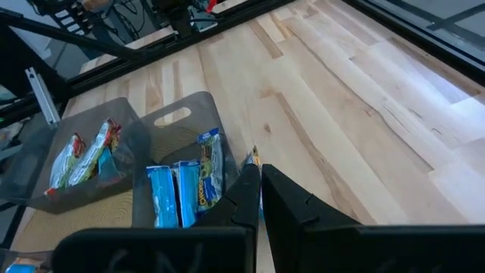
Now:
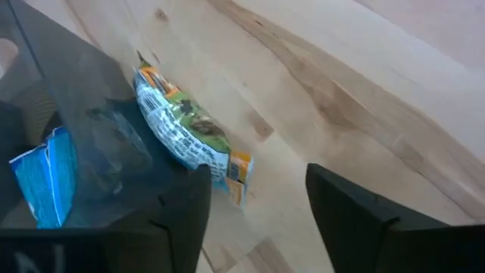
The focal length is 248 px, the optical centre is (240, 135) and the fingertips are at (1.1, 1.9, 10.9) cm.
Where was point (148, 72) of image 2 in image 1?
[256, 159]
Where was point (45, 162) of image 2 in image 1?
[170, 178]
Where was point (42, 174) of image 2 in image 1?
[167, 183]
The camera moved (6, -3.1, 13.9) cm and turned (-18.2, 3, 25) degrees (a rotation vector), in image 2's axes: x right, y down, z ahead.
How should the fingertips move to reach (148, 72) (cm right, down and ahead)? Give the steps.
Match in image 1: (256, 159)
Lens distortion: small
With the camera's turn undone = (256, 159) rotated by (18.2, -3, -25) degrees = (235, 75)
Shift in x = 235 - 148 = 87 px
Pixels from centre = 235 - 240 = -5 px
Depth = (focal length · move right - pixels from centre · move ahead) / shift = (248 · 6 - (-5) · 13.9) / 87 = (1488 - (-69.5)) / 87 = 1557.5 / 87 = 17.9 cm
Right of the camera = (x - centre x) · depth / focal length = (148 - 240) · 17.9 / 248 = -6.6 cm
Down from the camera = (y - centre y) · depth / focal length = (72 - 135) · 17.9 / 248 = -4.5 cm
Offset = (right, down, depth) - fingertips = (-6.6, -4.5, 17.9) - (1.1, 1.9, 10.9) = (-7.7, -6.4, 7.0) cm
Between the fingers? no
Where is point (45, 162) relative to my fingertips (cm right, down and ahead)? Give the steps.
Match in image 1: (170, 178)
Lens distortion: small
With the camera's turn undone = (170, 178) rotated by (18.2, -3, -25) degrees = (166, 129)
Shift in x = 166 - 45 = 121 px
Pixels from centre = 166 - 240 = -74 px
Depth = (focal length · move right - pixels from centre · move ahead) / shift = (248 · 6 - (-74) · 13.9) / 121 = (1488 - (-1028.6)) / 121 = 2516.6 / 121 = 20.8 cm
Right of the camera ≈ -16.6 cm
Down from the camera ≈ 2.3 cm
Offset = (right, down, depth) - fingertips = (-16.6, 2.3, 20.8) - (1.1, 1.9, 10.9) = (-17.7, 0.4, 9.9) cm
Between the fingers? no
